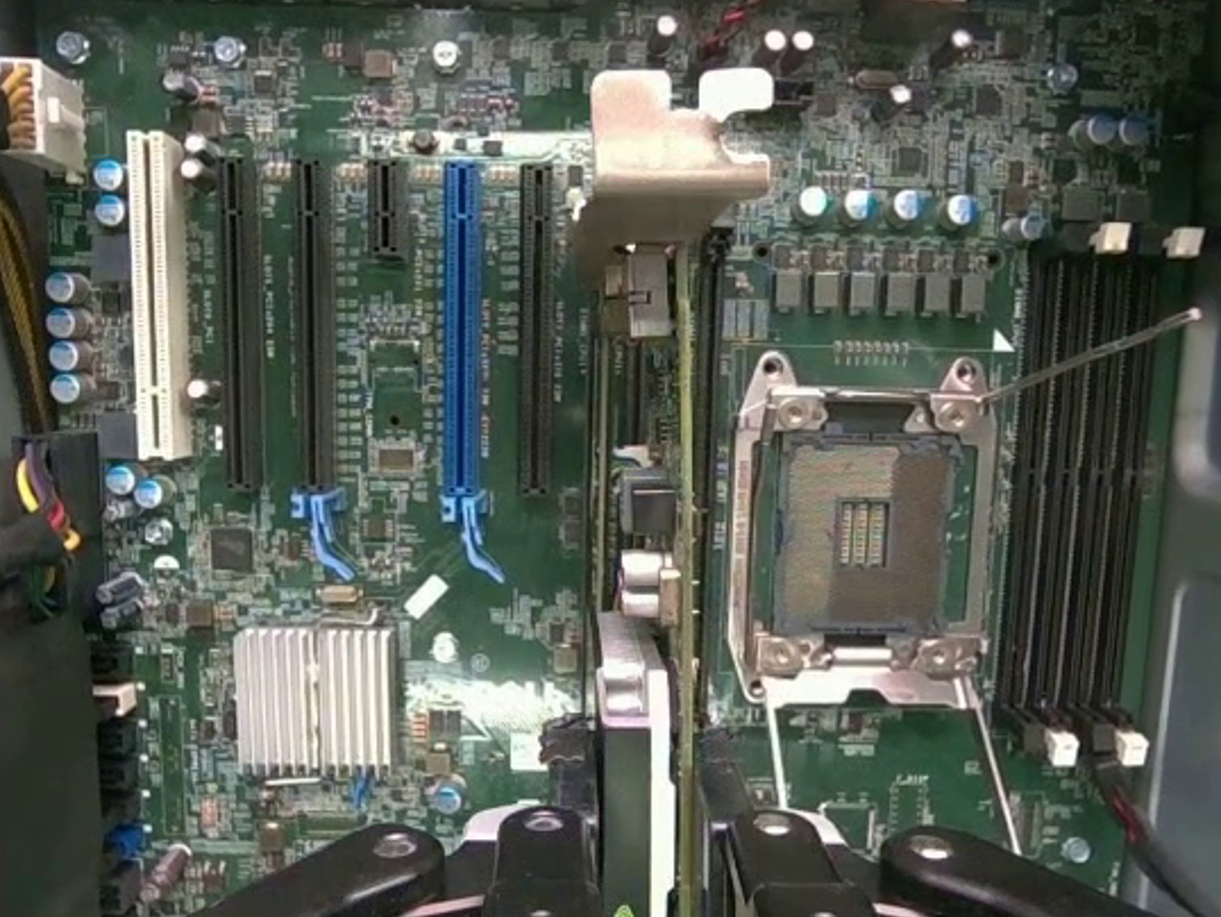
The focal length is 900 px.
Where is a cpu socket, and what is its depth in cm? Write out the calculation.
Pixel: (859, 486)
Edges: (856, 691), (866, 390)
Apparent span = √((866 - 856)² + (691 - 390)²) = 301 px
True span ≈ 8.6 cm
Depth = focal length · true span / apparent span = 900 · 8.6 / 301 = 25.7 cm
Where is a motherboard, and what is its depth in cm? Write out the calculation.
Pixel: (405, 448)
Edges: (105, 458), (1167, 417)
Apparent span = √((1167 - 105)² + (458 - 417)²) = 1063 px
True span ≈ 30.5 cm
Depth = focal length · true span / apparent span = 900 · 30.5 / 1063 = 25.8 cm
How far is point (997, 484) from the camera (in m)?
0.261
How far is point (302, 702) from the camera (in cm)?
25.4
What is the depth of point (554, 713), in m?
0.266
